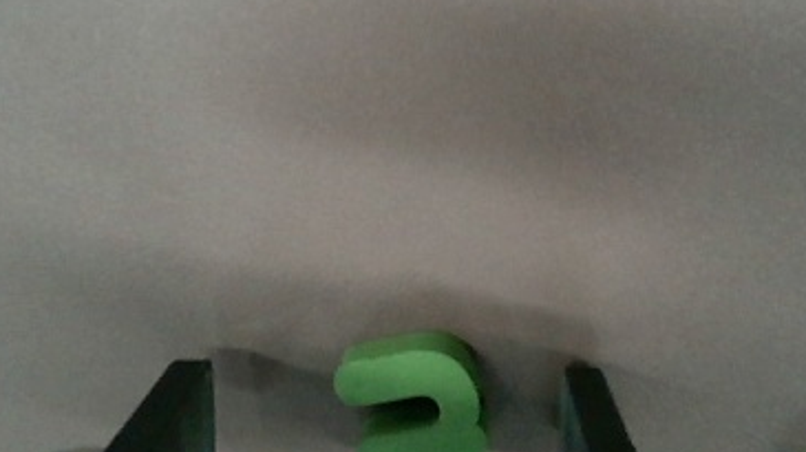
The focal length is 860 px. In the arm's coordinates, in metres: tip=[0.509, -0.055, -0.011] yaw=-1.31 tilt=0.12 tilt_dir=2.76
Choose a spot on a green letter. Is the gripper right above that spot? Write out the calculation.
Green letter: pixel (416, 404)
Where the gripper would land: (385, 427)
Gap right in the image ≈ 0.007 m
Gap up in the image ≈ 0.008 m
Image right, in the arm's axes = (cos(yaw), sin(yaw)) = (cos(-1.31), sin(-1.31)) = (0.258, -0.966)
Image up, in the arm's axes = (-sin(yaw), cos(yaw)) = (0.966, 0.258)
Move = gap right × image right + gap up × image up = 0.007 × (0.258, -0.966) + 0.008 × (0.966, 0.258) = (0.010, -0.005) m
Goal = tip + move = (0.509, -0.055) + (0.010, -0.005) = (0.519, -0.060) m
Length of the move = √(0.010² + (-0.005)²) = 0.011 m
Lined up (within 0.02 m)? 0.011 < 0.02, so yes
